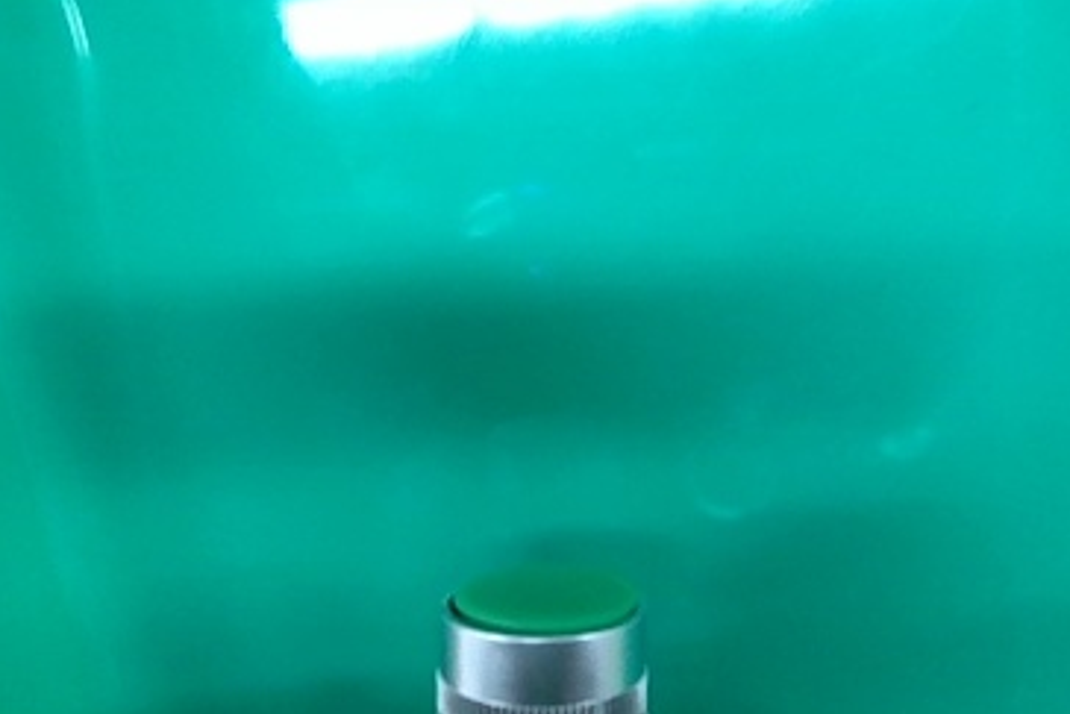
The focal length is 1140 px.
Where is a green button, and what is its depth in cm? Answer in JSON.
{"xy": [536, 600], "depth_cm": 15.2}
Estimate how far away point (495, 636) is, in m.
0.141
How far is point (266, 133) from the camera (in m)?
0.177
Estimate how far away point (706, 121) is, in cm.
18.0
